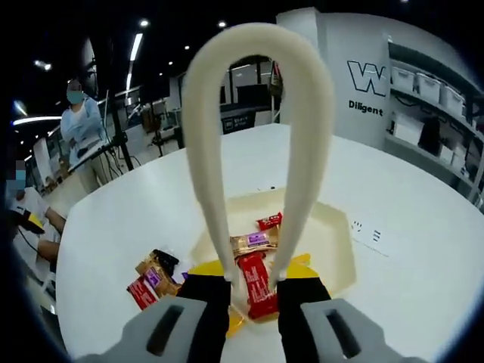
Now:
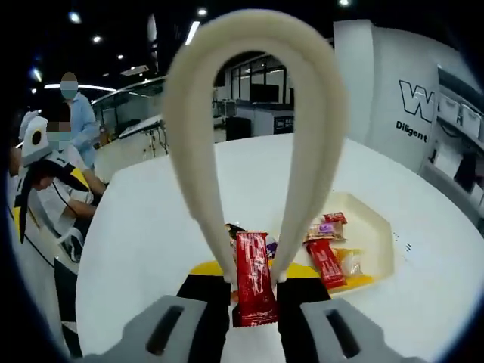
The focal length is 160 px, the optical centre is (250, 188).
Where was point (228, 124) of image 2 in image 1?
[178, 133]
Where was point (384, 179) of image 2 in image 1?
[337, 162]
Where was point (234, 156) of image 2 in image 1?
[171, 170]
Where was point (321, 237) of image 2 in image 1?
[253, 249]
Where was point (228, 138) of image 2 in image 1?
[180, 146]
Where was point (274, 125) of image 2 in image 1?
[223, 126]
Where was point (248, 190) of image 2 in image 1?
[180, 206]
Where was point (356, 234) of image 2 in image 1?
[303, 235]
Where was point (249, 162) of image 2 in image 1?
[185, 174]
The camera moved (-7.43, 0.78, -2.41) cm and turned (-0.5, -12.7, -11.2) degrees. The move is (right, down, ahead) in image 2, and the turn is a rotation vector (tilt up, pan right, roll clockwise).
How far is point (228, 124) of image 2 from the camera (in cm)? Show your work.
In image 1: (178, 133)
Lens distortion: too large to triangulate
Depth: about 261.3 cm
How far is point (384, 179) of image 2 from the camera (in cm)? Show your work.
In image 1: (337, 162)
Lens distortion: too large to triangulate
Depth: about 40.0 cm
